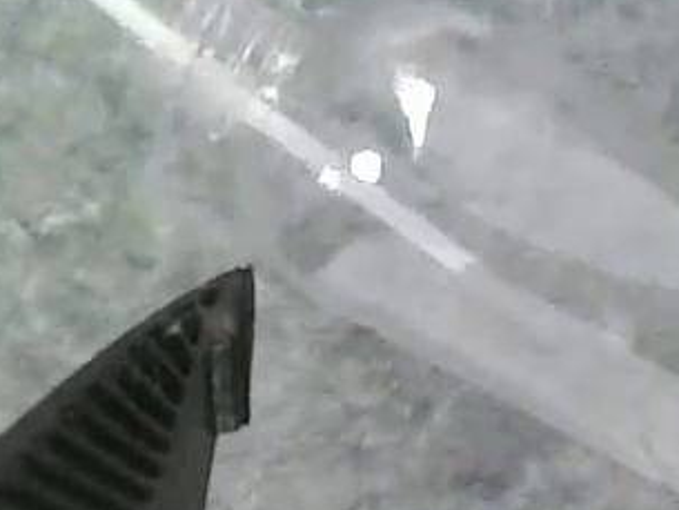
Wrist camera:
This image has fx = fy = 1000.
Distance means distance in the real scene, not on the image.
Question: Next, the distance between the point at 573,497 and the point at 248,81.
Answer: approx. 0.101 m

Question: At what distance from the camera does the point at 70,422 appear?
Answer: approx. 0.105 m

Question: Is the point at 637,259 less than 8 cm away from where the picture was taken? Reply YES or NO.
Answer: NO

